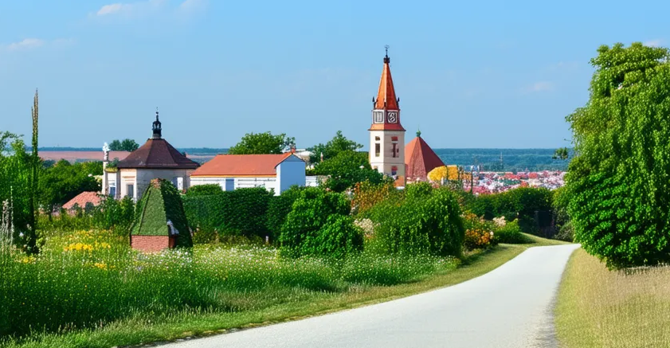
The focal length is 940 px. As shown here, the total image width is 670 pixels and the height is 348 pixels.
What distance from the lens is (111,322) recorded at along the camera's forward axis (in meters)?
14.2

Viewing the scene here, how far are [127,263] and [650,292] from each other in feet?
31.4

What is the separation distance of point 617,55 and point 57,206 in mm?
37401

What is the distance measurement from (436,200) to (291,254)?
674cm

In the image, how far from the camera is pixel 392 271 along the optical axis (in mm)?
25500

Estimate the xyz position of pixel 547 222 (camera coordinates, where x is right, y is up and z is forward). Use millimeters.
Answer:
(16876, -3859, 74897)

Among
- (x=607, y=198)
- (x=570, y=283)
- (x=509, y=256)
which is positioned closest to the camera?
(x=570, y=283)

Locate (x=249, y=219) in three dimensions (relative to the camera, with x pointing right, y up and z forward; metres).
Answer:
(-4.03, -2.15, 44.57)

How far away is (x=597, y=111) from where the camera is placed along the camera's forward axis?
101 feet

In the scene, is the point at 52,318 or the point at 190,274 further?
the point at 190,274

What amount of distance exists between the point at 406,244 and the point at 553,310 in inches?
587

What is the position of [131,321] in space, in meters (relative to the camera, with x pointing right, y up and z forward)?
(-3.09, -2.24, 14.33)

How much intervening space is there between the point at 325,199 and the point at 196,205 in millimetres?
15100

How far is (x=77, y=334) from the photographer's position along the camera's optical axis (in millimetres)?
12738

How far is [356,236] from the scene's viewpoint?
31.5m

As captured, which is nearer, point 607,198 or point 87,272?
point 87,272

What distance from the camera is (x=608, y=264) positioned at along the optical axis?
93.5 feet

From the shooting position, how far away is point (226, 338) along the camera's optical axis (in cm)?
1342

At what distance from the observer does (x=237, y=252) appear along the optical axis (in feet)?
88.2

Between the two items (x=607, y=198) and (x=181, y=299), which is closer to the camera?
(x=181, y=299)

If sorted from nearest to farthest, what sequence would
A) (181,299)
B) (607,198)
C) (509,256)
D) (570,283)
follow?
1. (181,299)
2. (570,283)
3. (607,198)
4. (509,256)

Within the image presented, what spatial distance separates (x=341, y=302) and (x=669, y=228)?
13583mm

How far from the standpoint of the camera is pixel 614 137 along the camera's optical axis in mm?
28676
